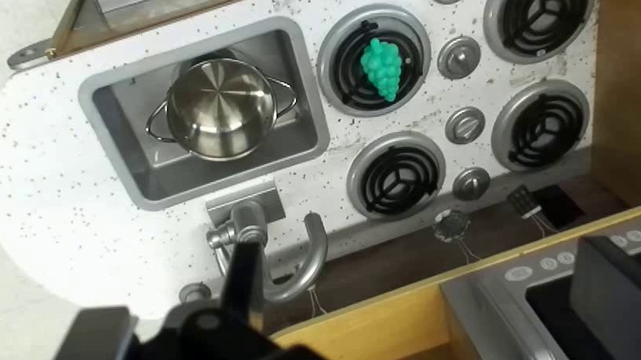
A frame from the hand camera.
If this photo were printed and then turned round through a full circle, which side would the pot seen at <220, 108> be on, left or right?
left

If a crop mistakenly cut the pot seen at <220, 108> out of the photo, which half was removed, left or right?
left

